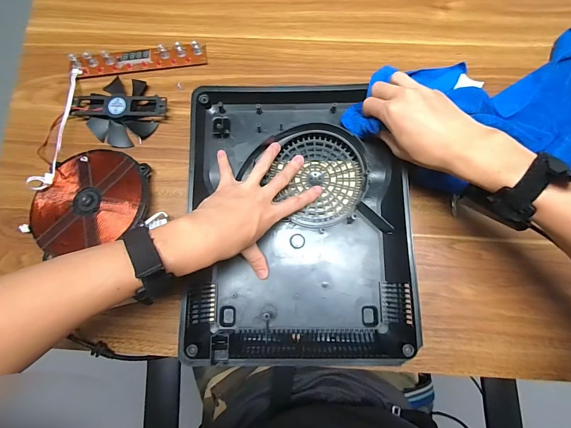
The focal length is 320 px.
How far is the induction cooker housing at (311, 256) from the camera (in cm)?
40.8
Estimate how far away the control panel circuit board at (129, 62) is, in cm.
48.0
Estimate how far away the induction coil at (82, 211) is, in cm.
43.3
